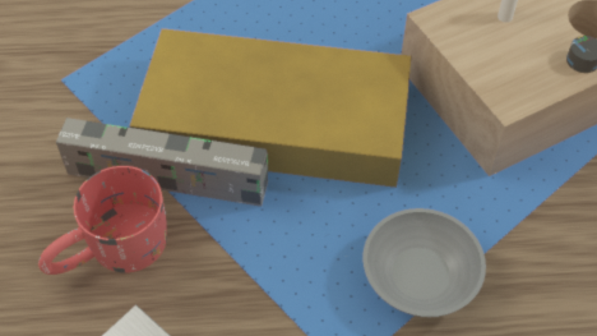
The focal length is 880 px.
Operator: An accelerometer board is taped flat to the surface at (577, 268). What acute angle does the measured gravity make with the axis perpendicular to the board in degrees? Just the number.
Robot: 0
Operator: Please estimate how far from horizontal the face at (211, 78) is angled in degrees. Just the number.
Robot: 0
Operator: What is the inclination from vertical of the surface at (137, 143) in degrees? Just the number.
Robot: 90
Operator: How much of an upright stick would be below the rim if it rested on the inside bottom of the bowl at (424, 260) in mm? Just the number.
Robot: 22
